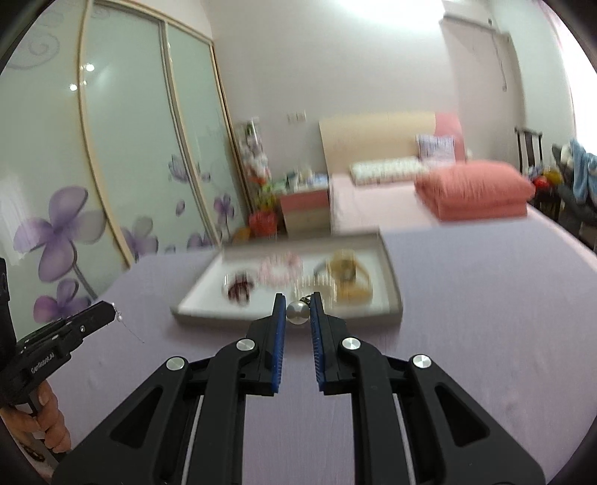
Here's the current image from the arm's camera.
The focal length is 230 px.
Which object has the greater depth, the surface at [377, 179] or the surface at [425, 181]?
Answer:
The surface at [377, 179].
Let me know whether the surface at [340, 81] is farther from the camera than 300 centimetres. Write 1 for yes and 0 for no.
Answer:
0
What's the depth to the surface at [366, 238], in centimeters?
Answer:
42 centimetres.
